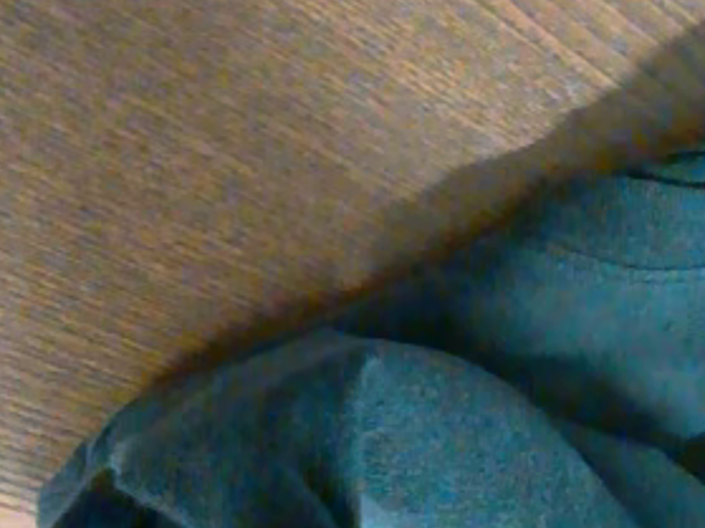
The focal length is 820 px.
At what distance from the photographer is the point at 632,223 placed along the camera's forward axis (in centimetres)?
19.8

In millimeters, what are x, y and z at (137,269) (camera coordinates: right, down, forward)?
(-46, 1, 175)

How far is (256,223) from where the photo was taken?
7.13 inches

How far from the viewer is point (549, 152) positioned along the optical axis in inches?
7.87

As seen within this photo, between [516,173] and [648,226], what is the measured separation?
0.034 m

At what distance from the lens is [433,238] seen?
0.194 m

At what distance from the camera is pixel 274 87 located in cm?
17.8

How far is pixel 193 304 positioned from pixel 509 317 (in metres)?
0.074

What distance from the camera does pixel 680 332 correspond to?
0.684ft

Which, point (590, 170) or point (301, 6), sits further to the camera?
point (590, 170)

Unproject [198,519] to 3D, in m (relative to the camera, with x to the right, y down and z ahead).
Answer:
(-0.024, 0.039, 0.123)

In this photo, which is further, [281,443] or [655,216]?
[655,216]

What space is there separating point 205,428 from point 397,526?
49mm

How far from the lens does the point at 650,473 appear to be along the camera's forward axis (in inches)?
7.94

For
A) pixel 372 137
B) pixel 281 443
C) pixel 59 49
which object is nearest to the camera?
pixel 281 443

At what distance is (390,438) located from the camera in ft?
0.505

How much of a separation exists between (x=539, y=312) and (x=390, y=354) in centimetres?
5.3

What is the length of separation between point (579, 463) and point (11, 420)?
12.3cm

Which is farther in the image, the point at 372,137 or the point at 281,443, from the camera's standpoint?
the point at 372,137

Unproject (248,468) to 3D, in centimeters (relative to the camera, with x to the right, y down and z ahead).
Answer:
(-1.6, 3.2, 12.5)

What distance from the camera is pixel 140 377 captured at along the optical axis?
0.585ft

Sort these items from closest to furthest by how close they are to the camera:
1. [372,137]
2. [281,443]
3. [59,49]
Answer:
[281,443], [59,49], [372,137]
